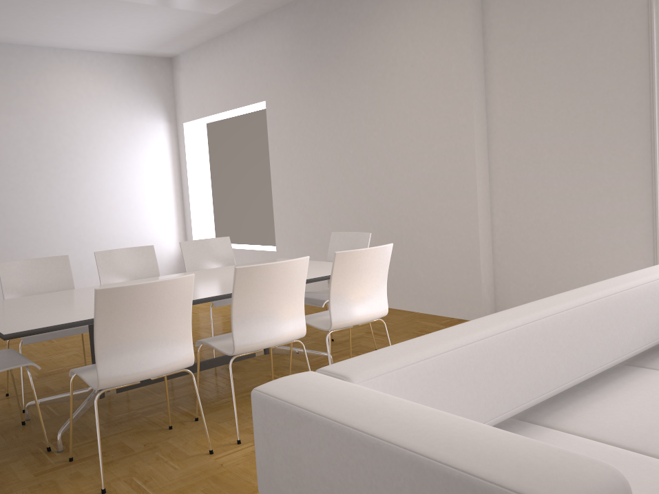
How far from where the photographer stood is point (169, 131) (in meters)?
9.64

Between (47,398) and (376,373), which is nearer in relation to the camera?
(376,373)

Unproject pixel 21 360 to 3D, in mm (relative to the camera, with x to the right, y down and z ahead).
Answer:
(-1649, 605, 3289)

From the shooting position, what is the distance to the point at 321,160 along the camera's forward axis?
7.02 m

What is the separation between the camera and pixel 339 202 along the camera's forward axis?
6848 mm

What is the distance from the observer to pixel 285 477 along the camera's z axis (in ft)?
4.37

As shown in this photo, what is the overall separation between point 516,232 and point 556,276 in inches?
20.1

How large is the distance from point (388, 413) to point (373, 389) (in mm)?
273

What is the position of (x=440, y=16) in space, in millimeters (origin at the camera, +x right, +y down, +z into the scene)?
(1003, -2084, 5477)

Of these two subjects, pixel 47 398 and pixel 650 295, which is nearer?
pixel 650 295

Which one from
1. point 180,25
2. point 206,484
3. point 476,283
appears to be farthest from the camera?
point 180,25

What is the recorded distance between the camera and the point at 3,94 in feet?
26.7

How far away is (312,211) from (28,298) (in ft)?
12.6

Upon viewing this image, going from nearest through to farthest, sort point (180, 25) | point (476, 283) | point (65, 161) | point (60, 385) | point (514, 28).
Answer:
1. point (60, 385)
2. point (514, 28)
3. point (476, 283)
4. point (180, 25)
5. point (65, 161)

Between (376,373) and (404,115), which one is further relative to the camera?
(404,115)

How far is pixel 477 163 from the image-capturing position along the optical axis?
538 cm

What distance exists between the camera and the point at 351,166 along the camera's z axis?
21.7ft

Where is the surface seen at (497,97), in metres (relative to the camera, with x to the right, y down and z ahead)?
(1.47, -1.31, 5.32)

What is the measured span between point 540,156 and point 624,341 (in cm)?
315

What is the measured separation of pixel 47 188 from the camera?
854 centimetres

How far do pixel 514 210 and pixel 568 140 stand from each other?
30.1 inches

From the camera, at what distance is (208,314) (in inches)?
266

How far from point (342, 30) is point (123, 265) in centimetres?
347
